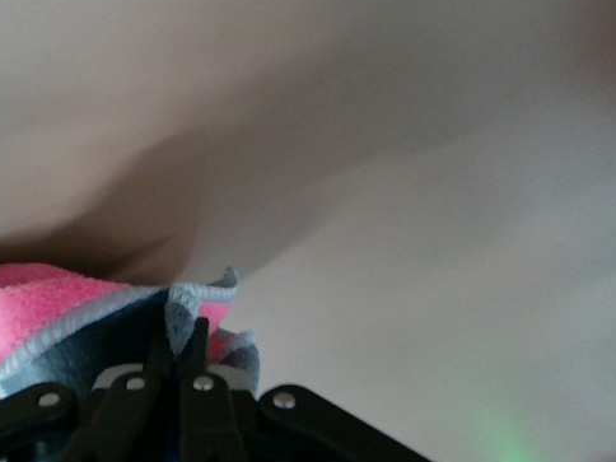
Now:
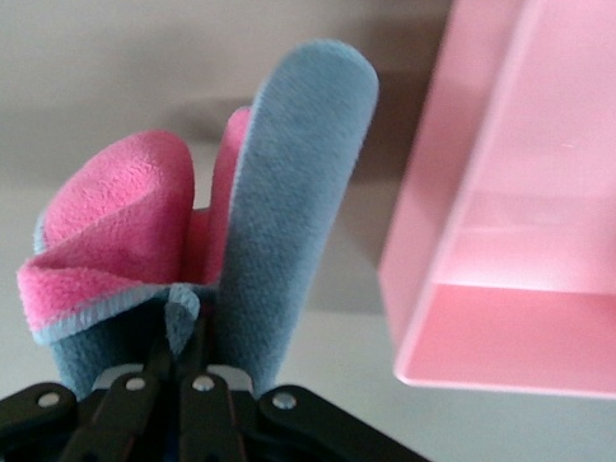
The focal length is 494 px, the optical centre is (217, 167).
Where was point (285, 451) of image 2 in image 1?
on the gripper
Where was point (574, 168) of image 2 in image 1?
out of view
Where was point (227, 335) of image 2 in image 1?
moved
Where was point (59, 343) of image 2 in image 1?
moved
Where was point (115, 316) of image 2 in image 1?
moved
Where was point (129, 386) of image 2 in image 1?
on the gripper
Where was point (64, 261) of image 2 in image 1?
moved
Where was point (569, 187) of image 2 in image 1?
out of view
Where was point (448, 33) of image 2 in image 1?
out of view
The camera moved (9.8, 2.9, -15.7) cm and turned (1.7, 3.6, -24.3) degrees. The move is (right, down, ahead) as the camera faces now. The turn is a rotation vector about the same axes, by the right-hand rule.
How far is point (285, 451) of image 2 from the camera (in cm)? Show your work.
In image 1: it moves with the camera, so can't triangulate
Estimated depth ~ 10.4 cm
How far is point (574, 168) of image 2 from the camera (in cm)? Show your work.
In image 1: out of view, so can't triangulate
Estimated depth ~ 37.4 cm
